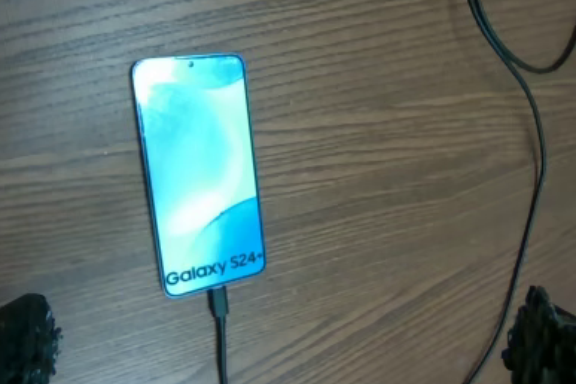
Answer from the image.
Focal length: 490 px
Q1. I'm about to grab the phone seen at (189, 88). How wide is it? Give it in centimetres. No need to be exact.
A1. 7

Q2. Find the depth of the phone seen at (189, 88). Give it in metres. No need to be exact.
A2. 0.32

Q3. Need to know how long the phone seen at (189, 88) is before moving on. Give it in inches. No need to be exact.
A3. 6

